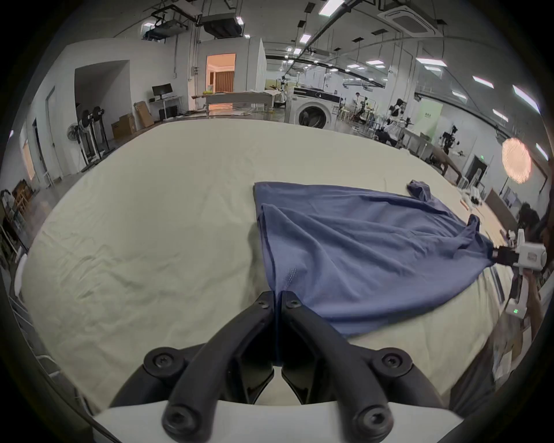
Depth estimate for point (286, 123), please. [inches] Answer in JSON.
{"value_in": 32.0}
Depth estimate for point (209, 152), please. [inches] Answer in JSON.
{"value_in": 16.5}
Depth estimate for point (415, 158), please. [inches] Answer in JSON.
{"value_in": 35.1}
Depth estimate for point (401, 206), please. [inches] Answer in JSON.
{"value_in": 11.8}
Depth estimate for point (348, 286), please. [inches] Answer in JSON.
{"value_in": 5.3}
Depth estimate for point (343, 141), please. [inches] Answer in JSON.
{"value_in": 26.9}
